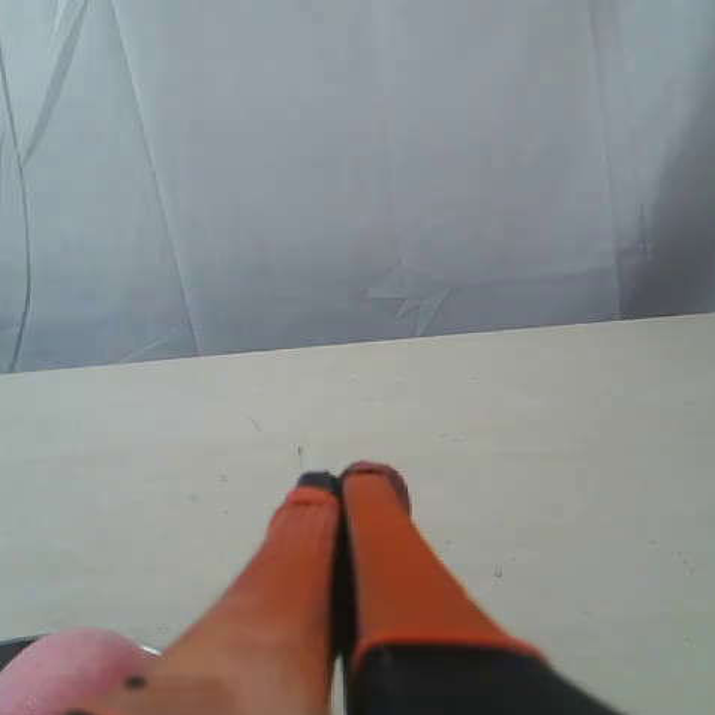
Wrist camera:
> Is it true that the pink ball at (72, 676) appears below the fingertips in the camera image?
yes
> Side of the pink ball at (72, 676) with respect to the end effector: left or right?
left
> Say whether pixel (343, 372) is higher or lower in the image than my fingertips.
higher
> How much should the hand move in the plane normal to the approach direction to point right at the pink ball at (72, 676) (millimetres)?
left: 108 mm and down: 165 mm
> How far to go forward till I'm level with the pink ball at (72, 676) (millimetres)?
about 133 mm
